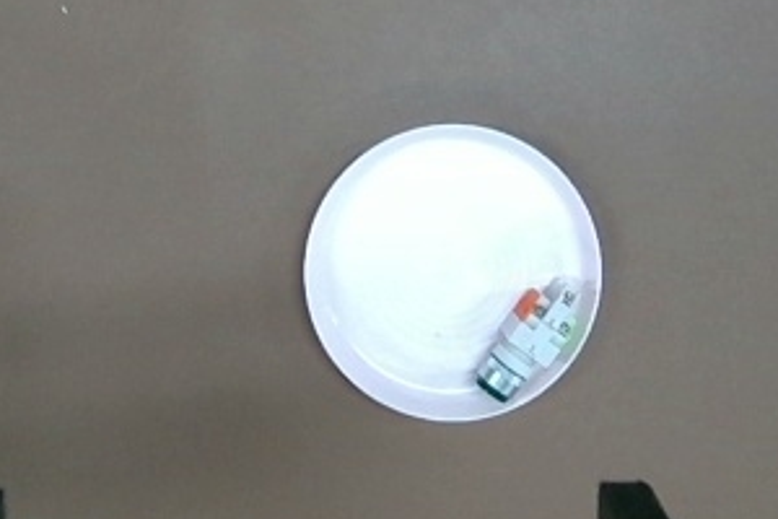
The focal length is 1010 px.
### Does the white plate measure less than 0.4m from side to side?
Yes.

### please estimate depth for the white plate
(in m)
0.64m.

